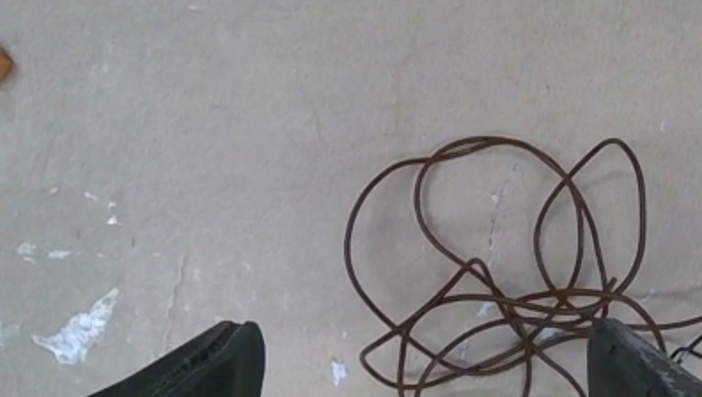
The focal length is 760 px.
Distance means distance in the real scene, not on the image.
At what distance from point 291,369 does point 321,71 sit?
10.1 centimetres

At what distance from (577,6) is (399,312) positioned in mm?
122

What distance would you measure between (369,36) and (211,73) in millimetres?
55

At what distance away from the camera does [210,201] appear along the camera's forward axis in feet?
0.870

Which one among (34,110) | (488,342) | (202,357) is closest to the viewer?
(202,357)

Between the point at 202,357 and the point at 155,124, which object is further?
the point at 155,124

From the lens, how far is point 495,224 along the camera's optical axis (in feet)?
0.837

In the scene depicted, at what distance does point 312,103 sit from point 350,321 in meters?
0.075

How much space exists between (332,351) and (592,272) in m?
0.092

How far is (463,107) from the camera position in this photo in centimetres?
25.9

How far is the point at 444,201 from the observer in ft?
0.845

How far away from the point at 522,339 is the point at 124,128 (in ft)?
0.497

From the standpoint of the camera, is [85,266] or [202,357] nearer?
[202,357]

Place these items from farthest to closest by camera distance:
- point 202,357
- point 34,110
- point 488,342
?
1. point 34,110
2. point 488,342
3. point 202,357

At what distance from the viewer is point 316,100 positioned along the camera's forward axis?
0.264 meters

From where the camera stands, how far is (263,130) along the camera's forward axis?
0.265 metres

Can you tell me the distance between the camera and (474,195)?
257 millimetres

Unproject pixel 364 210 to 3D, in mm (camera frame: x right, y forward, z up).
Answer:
(5, 260, -4)

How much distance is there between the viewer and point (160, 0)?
272 millimetres

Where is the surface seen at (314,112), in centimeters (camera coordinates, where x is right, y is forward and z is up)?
(-1.1, 26.4, 2.9)

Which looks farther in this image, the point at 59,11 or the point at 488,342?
the point at 59,11

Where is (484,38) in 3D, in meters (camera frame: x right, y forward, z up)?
(0.047, 0.260, 0.055)

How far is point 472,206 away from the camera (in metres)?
0.256
